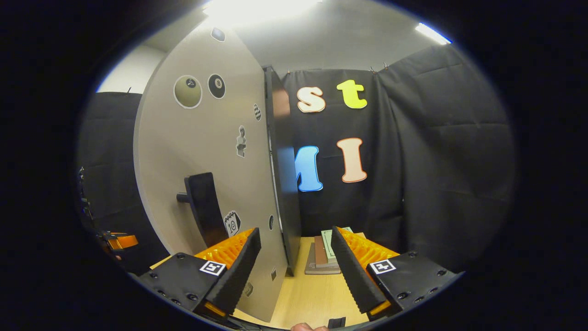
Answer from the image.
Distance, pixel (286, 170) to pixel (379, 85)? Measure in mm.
1013

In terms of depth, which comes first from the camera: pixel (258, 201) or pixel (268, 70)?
pixel (258, 201)

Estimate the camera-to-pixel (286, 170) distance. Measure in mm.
501

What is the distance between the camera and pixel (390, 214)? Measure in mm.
766

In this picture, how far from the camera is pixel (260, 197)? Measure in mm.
315

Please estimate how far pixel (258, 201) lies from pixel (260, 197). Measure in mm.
14

